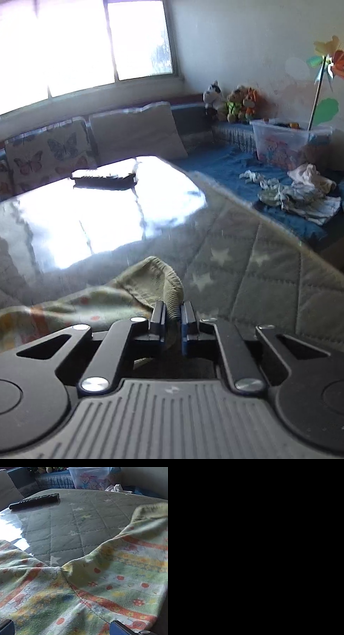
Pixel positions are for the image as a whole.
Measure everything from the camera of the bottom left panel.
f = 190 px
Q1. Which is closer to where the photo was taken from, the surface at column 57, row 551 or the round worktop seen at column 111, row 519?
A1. surface at column 57, row 551

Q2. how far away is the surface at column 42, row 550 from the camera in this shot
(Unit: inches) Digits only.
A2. 12.6

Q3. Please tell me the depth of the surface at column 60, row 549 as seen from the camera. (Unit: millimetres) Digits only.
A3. 313

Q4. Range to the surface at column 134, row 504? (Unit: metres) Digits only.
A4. 0.454

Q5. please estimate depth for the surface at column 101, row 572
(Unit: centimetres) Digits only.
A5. 24.3

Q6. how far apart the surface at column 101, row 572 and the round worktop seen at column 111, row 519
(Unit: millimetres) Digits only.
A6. 175

